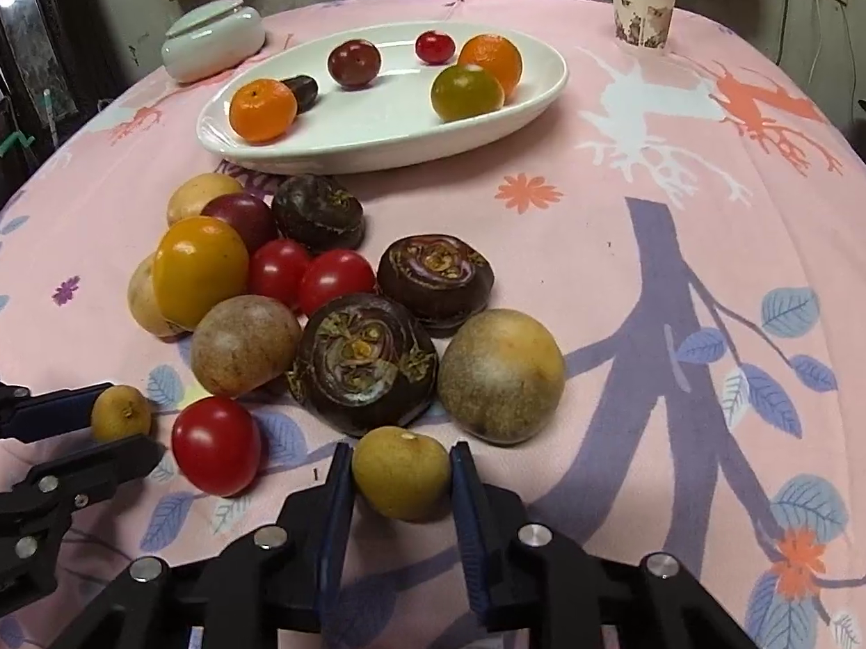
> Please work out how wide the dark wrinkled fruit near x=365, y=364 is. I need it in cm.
Best guess: 4.6 centimetres.
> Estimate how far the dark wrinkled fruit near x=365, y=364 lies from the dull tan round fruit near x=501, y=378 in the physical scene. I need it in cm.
approx 4.0 centimetres
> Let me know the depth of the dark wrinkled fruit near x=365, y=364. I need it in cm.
Its depth is about 12.8 centimetres.
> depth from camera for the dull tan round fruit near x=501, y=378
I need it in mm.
The dull tan round fruit near x=501, y=378 sits about 118 millimetres away.
